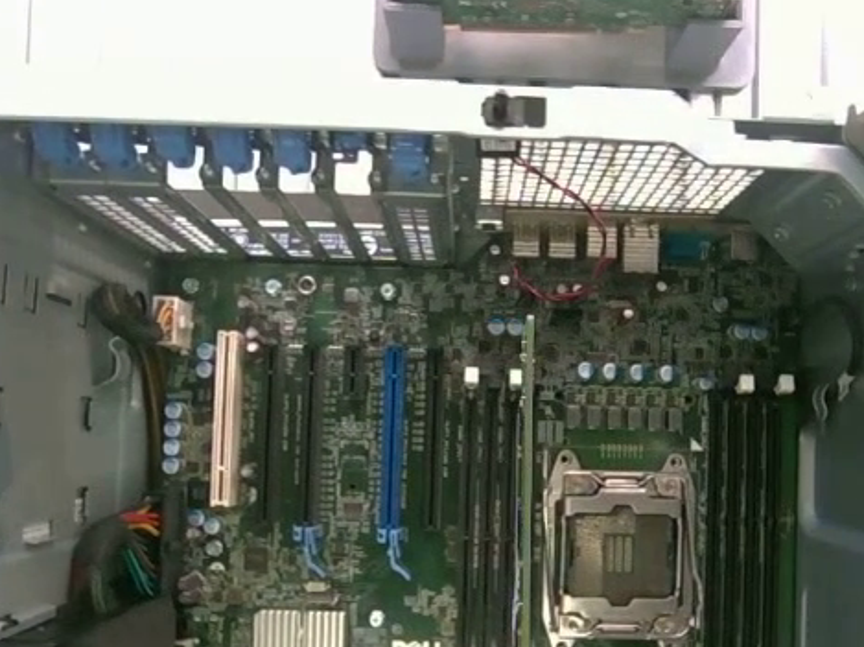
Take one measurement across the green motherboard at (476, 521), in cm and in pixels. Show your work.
Actual size ≈ 30.4 cm
Edges: (186, 533), (793, 508)
Size in the image = √((793 - 186)² + (533 - 508)²) = 608 px
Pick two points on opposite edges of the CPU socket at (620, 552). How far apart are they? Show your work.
Actual size ≈ 8.3 cm
Edges: (620, 472), (620, 638)
Size in the image = 638 - 472 = 166 px
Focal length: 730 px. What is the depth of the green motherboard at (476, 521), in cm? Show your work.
Depth = focal length · actual size / size in the image = 730 · 30.4 / 608 = 36.5 cm
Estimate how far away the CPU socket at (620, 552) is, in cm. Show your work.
Depth = focal length · actual size / size in the image = 730 · 8.3 / 166 = 36.5 cm
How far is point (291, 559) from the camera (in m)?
0.36
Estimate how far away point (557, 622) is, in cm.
36.3
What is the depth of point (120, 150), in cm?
24.9
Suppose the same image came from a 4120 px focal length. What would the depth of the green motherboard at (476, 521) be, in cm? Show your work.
Depth = focal length · actual size / size in the image = 4120 · 30.4 / 608 = 206.0 cm
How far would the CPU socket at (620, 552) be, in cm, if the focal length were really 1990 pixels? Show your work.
Depth = focal length · actual size / size in the image = 1990 · 8.3 / 166 = 99.5 cm
